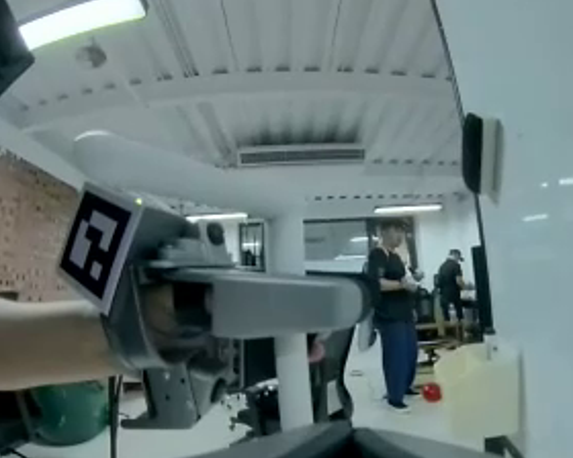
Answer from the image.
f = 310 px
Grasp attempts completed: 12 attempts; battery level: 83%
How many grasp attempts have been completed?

12 attempts

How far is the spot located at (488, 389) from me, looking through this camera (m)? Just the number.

0.30

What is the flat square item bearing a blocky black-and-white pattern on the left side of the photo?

It appears to be a fiducial marker, which is a printed tag used for visual tracking.

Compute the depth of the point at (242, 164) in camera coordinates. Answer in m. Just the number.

3.41

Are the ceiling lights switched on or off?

The ceiling lights are switched on.

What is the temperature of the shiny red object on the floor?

The temperature of the red object cannot be determined from the photo.

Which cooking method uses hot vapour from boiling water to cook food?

Steaming

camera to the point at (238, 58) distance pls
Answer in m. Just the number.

2.34

